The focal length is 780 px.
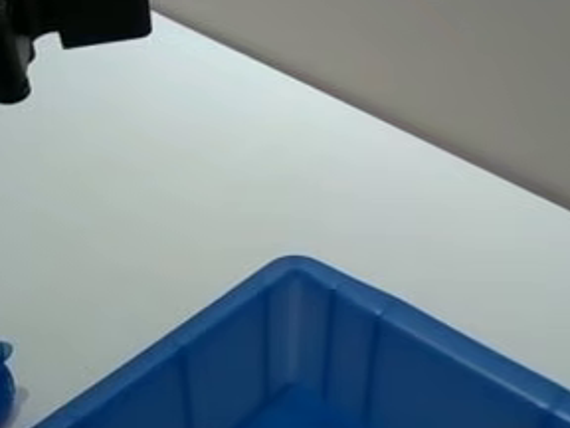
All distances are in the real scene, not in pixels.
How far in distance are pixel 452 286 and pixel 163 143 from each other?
22.3 centimetres

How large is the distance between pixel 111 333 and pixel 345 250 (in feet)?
0.463

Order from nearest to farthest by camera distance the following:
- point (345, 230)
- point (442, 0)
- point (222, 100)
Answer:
point (345, 230) < point (442, 0) < point (222, 100)

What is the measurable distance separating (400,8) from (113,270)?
265 mm

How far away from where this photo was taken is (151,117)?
56.6 cm

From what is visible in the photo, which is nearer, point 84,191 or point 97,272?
point 97,272

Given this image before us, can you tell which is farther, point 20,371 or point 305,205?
point 305,205

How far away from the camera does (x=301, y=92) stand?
601 millimetres

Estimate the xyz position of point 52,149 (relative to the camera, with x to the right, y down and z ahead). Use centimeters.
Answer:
(-15.2, -4.1, 53.0)

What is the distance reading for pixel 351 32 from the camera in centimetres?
57.8

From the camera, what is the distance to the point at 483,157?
53.4cm

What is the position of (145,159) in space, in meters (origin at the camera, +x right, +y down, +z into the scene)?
(-0.091, -0.035, 0.525)

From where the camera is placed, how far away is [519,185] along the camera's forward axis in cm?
52.0

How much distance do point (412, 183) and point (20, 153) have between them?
25.6cm

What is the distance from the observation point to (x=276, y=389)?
0.353m

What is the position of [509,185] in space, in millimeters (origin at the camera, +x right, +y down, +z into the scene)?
(149, -19, 509)

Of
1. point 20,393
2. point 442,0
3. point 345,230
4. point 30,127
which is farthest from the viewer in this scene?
point 30,127

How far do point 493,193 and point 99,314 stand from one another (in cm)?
25.8

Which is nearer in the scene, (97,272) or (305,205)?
(97,272)

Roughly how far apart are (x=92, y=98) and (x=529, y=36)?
0.308m

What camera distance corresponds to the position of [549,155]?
19.63 inches

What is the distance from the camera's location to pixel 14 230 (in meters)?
0.461

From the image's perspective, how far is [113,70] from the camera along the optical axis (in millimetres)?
620
